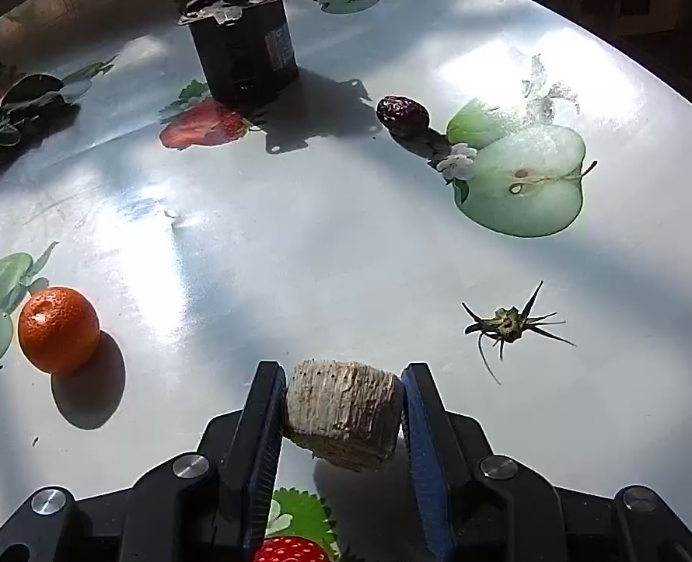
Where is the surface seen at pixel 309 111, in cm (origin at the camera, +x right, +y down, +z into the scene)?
(-2.0, -9.2, 24.7)

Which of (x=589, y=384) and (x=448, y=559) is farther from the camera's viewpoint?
(x=589, y=384)

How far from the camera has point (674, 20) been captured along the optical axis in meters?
0.962

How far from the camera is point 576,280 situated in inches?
5.89

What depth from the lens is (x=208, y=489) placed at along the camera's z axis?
0.243 feet

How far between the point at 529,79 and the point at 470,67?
0.040 meters

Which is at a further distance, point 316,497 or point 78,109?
point 78,109

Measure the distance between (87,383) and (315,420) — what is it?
0.103 m

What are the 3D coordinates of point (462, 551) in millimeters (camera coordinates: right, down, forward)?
(18, 43, 65)

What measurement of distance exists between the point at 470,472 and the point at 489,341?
72mm

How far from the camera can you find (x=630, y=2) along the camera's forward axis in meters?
0.908

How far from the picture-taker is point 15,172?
10.53 inches

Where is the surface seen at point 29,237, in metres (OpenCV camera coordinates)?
(-0.172, -0.021, 0.219)

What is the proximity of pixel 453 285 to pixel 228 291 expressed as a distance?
82 mm

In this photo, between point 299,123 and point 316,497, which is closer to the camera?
point 316,497

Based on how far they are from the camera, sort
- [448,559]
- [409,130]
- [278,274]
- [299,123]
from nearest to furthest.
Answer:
[448,559] < [278,274] < [409,130] < [299,123]

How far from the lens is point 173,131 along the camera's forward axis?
0.257 meters

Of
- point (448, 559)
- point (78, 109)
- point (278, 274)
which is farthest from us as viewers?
point (78, 109)

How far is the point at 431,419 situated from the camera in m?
0.095

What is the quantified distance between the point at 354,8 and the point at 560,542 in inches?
14.47

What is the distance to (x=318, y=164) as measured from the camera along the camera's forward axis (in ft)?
0.707

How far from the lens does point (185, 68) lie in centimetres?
31.5

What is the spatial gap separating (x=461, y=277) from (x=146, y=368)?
116 millimetres
